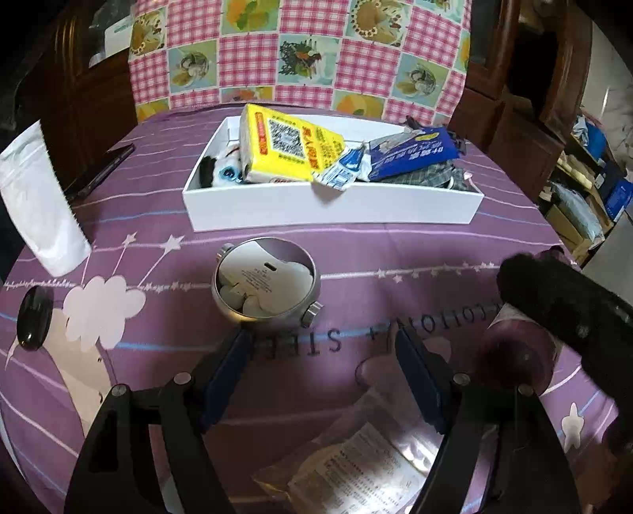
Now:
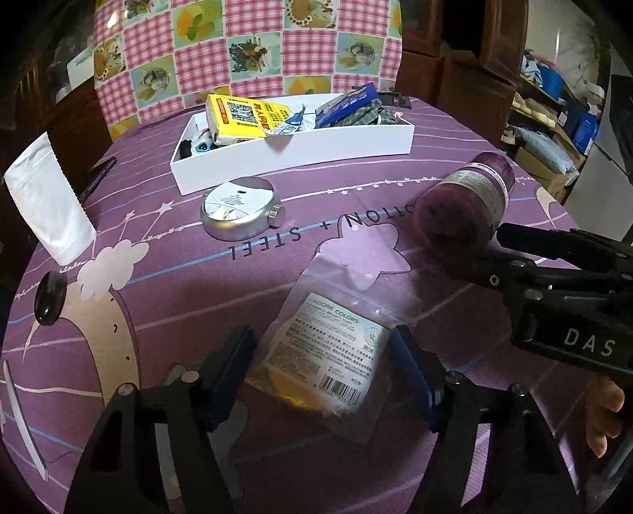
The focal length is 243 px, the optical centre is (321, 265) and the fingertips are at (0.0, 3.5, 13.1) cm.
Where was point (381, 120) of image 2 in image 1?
[453, 184]
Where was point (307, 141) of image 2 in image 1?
[363, 198]
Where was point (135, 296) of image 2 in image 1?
[125, 369]
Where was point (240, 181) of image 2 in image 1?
[270, 244]
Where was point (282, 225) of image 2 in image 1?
[318, 324]
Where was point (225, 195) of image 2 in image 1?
[248, 267]
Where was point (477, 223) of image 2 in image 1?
[544, 373]
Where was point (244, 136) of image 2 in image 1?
[285, 175]
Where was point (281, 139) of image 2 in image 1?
[333, 191]
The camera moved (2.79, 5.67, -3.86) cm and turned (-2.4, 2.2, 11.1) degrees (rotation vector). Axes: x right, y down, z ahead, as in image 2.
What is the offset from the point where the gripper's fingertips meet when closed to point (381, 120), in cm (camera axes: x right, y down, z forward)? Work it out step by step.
Same point in image 1: (453, 184)
Lens distortion: too large to triangulate
Depth by eye ≈ 22.0 cm
Right of the camera ≈ 6.4 cm
Down from the camera ≈ -15.4 cm
Offset = (right, down, depth) - fingertips = (6.4, -15.4, 22.0) - (0.0, 3.5, 13.1) = (6.4, -18.9, 8.9) cm
Would closing now pinch that exact spot? no
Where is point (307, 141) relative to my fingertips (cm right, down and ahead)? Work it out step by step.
Same point in image 1: (363, 198)
Lens distortion: too large to triangulate
Depth by eye ≈ 21.4 cm
Right of the camera ≈ -1.4 cm
Down from the camera ≈ -12.0 cm
Offset = (right, down, depth) - fingertips = (-1.4, -12.0, 21.4) - (0.0, 3.5, 13.1) = (-1.4, -15.5, 8.3) cm
Would closing now pinch that exact spot? no
